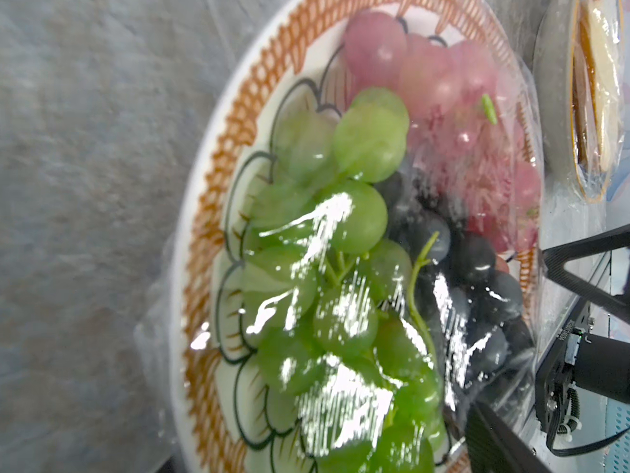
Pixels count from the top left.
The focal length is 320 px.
**Question:** Which is nearer to the fingertips of the gripper, the plastic wrap near column 580, row 55 or the round grape plate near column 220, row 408?
**Answer:** the round grape plate

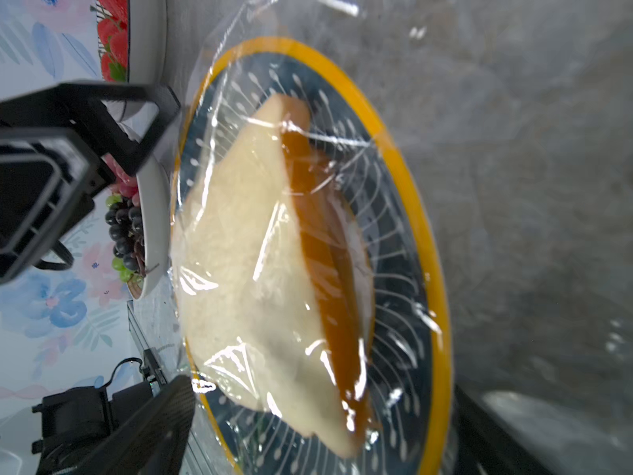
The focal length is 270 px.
**Question:** Which is nearer to the fingertips of the gripper, the plate near column 267, row 66 or the plastic wrap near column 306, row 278?
**Answer:** the plastic wrap

